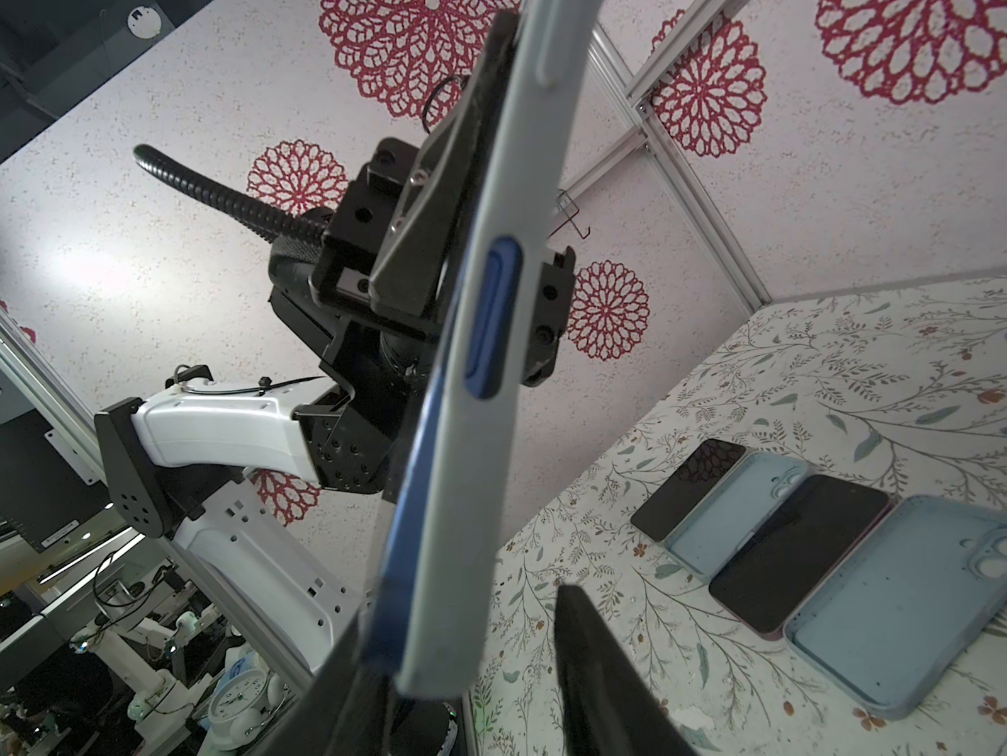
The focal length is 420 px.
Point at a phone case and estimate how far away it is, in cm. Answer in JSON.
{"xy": [711, 533], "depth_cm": 43.1}
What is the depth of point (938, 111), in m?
0.440
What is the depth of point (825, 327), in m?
0.575
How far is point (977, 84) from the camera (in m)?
0.406
